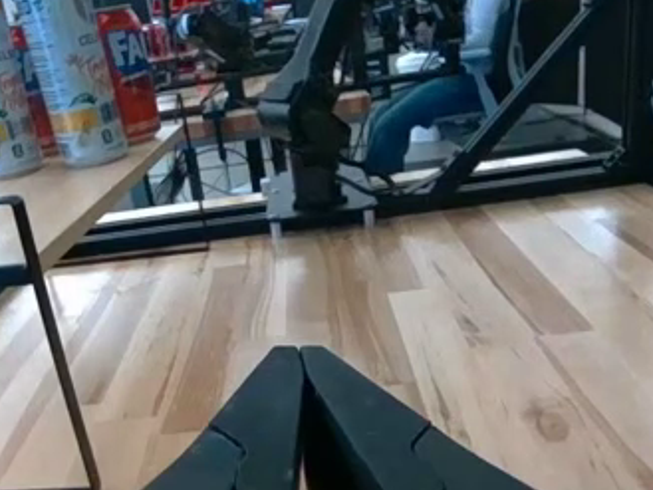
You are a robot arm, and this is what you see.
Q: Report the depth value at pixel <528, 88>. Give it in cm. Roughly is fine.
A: Maybe 73 cm.
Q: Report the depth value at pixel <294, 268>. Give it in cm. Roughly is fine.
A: Maybe 65 cm.
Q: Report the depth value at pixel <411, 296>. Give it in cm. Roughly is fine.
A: Maybe 56 cm.
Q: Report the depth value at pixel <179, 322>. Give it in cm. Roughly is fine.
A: Maybe 56 cm.
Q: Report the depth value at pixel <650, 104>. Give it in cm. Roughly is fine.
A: Maybe 74 cm.
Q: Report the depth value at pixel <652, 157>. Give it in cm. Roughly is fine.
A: Maybe 76 cm.
